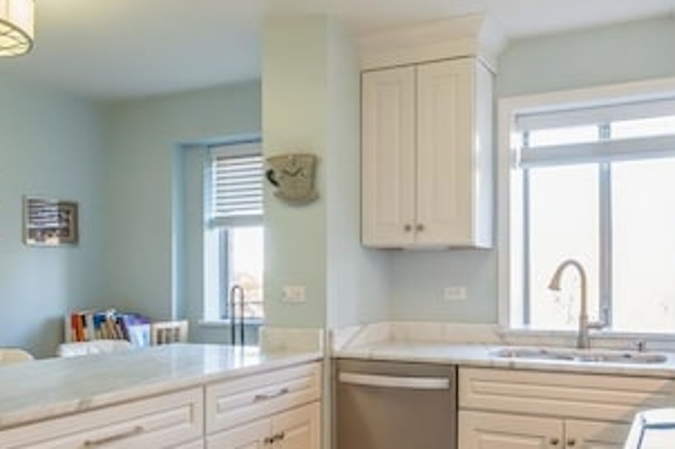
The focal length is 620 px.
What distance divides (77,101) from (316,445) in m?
3.00

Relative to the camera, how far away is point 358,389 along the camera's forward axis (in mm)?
2896

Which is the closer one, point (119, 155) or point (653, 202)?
point (653, 202)

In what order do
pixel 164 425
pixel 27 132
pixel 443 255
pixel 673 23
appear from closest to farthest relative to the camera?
pixel 164 425
pixel 673 23
pixel 443 255
pixel 27 132

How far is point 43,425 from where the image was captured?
1.75 metres

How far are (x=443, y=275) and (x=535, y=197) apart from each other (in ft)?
2.15

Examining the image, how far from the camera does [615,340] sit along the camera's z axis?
290 centimetres

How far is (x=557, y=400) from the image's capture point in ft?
8.06

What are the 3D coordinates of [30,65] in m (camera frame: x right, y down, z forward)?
(-1.76, -0.91, 3.96)

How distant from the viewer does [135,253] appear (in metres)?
4.57

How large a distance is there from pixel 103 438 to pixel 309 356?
1099 millimetres

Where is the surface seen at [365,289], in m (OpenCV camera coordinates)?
(0.17, 0.35, 3.27)

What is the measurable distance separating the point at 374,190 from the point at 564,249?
1054 millimetres

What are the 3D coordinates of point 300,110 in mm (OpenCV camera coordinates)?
(-156, -542, 3096)

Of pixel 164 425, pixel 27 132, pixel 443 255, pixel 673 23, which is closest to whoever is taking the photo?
pixel 164 425

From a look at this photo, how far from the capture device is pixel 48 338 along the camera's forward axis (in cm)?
425

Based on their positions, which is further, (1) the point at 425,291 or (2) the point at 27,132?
(2) the point at 27,132

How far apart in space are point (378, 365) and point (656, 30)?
209 cm

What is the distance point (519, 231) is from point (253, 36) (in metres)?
1.74

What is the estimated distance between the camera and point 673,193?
9.51ft

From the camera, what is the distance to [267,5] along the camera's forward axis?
2.99m

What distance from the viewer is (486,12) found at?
2914mm

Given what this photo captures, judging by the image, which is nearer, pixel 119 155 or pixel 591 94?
pixel 591 94
